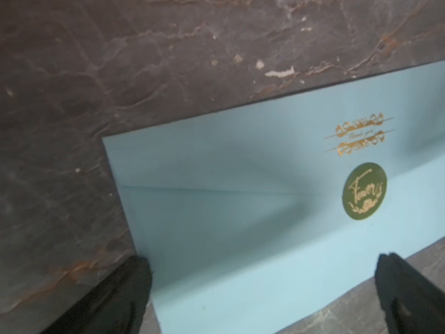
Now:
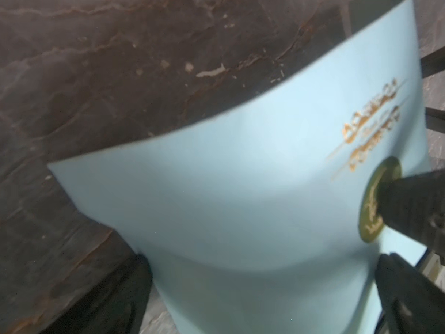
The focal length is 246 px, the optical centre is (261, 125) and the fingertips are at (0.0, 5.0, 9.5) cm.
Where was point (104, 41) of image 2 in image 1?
[189, 29]
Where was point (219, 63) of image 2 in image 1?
[289, 65]
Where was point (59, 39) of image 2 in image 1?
[153, 23]
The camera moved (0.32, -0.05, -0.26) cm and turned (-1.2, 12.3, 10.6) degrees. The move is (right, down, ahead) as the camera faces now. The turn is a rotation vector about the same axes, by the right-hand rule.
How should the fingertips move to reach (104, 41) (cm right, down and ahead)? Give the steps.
Match in image 1: (189, 29)
Lens distortion: small
Without the rotation = (189, 29) rotated by (1.2, -12.3, -10.6) degrees = (106, 35)
Shift in y = 35 - 41 = -6 px, too small to triangulate
Depth ≈ 8.2 cm
Right of the camera ≈ -5.3 cm
Down from the camera ≈ -2.6 cm
Offset = (right, down, depth) - fingertips = (-5.3, -2.6, 8.2) - (0.0, 5.0, 9.5) = (-5.3, -7.6, -1.3) cm
Is that point where the fingertips would close? no
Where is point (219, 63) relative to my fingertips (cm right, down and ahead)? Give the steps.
Match in image 1: (289, 65)
Lens distortion: small
Without the rotation = (289, 65) rotated by (1.2, -12.3, -10.6) degrees = (224, 60)
Shift in x = 224 - 219 = 5 px, too small to triangulate
Depth ≈ 10.7 cm
Right of the camera ≈ -1.8 cm
Down from the camera ≈ -2.5 cm
Offset = (right, down, depth) - fingertips = (-1.8, -2.5, 10.7) - (0.0, 5.0, 9.5) = (-1.8, -7.5, 1.2) cm
Is that point where the fingertips would close? no
